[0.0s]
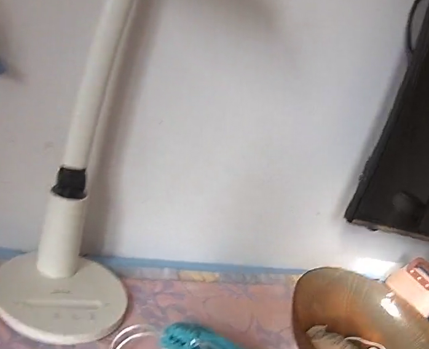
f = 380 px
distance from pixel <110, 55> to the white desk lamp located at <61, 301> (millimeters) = 264
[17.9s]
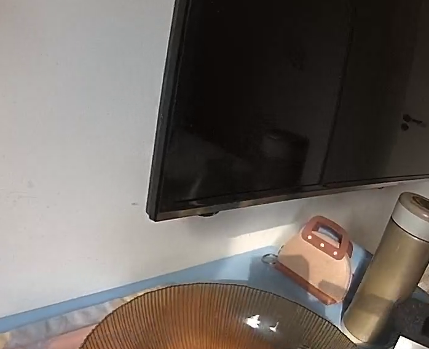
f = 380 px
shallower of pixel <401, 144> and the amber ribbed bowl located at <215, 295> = amber ribbed bowl located at <215, 295>
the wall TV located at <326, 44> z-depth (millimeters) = 361
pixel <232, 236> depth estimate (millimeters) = 563
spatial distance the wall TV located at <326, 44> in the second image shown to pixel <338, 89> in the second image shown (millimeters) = 61
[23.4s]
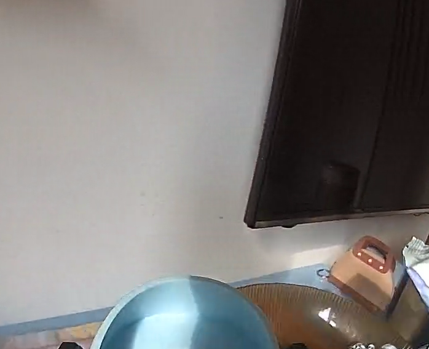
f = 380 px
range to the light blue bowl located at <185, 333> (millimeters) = 123
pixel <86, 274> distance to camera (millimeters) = 426
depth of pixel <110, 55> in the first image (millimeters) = 361
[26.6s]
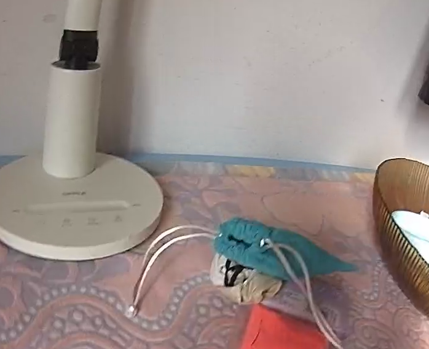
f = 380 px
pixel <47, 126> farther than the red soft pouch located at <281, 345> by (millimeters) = 85
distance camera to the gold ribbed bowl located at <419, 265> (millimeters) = 264
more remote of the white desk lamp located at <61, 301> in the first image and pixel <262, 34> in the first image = pixel <262, 34> in the first image
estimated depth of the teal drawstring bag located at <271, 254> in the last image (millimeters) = 227
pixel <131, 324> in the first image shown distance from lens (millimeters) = 393
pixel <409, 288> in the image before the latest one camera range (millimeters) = 497
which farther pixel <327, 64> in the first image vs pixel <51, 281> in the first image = pixel <327, 64> in the first image
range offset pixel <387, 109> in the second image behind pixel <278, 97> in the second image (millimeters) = 146
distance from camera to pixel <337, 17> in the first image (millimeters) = 485
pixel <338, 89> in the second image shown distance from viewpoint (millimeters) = 403
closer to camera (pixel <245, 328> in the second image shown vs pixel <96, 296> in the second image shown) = pixel <245, 328> in the second image shown
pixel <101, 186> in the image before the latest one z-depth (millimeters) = 403
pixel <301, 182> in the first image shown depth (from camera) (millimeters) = 585
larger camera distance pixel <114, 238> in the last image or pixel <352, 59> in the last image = pixel <352, 59> in the last image
